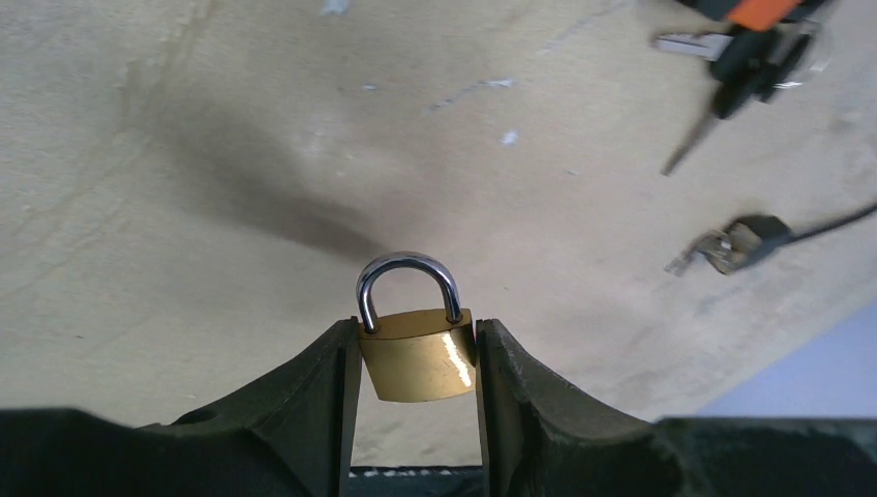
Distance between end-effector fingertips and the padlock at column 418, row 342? 0.3 inches
